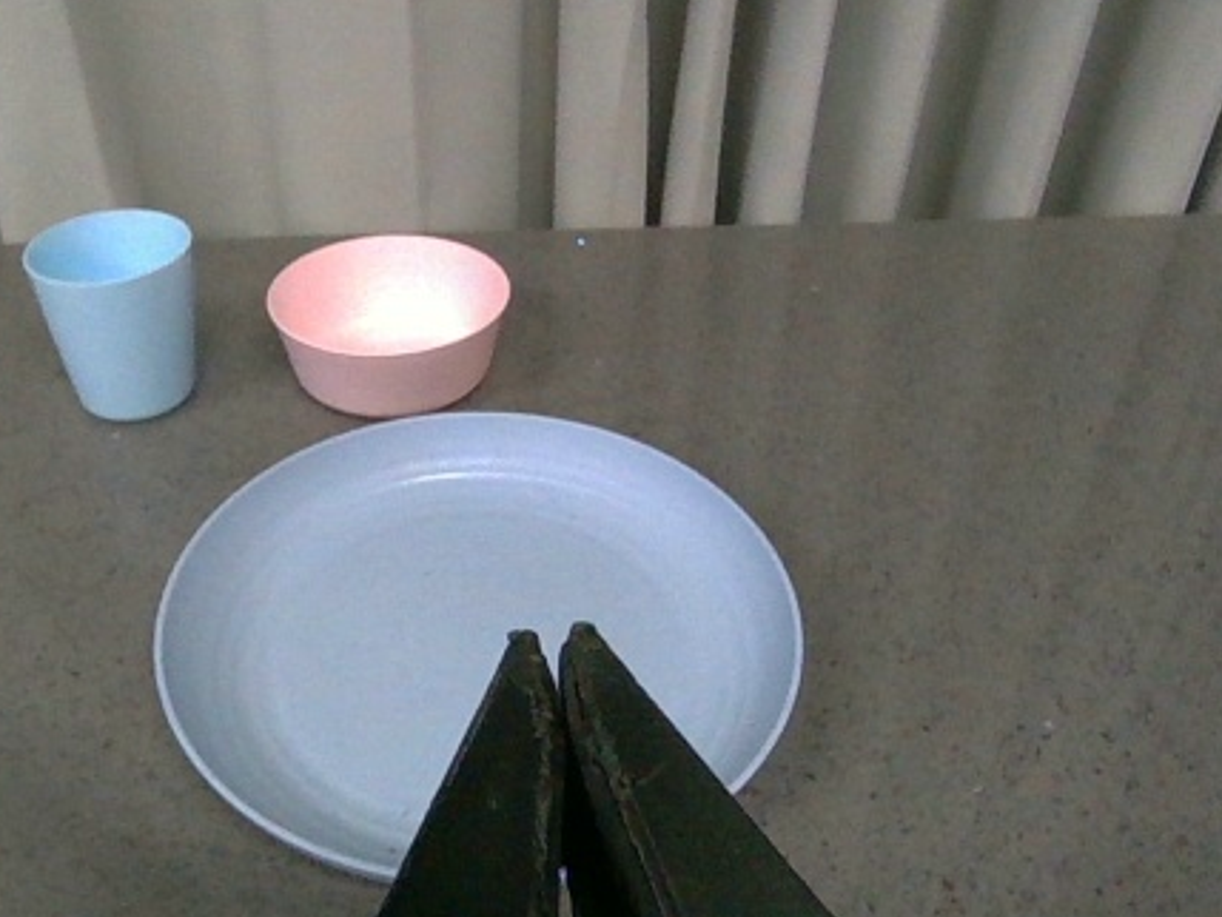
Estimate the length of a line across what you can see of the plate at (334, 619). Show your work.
Physical span ≈ 22.3 cm
Edge pixels: (163, 708), (772, 551)
Apparent span = √((772 − 163)² + (708 − 551)²) = 629 px
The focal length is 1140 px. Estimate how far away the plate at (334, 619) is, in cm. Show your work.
Distance from the camera = focal length × physical span / apparent span = 1140 × 22.3 / 629 = 40.4 cm
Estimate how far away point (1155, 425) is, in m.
0.542
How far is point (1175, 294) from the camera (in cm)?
65.4
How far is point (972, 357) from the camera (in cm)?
59.7
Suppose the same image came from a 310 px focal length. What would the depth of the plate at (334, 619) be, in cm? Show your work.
Distance from the camera = focal length × physical span / apparent span = 310 × 22.3 / 629 = 11.0 cm
